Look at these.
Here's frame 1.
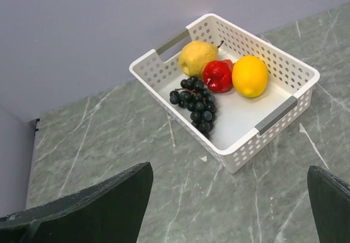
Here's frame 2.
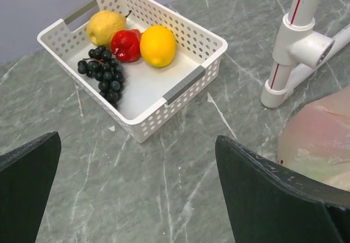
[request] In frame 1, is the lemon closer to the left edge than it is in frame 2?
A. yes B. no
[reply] B.
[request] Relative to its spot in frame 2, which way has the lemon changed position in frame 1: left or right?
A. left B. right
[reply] B.
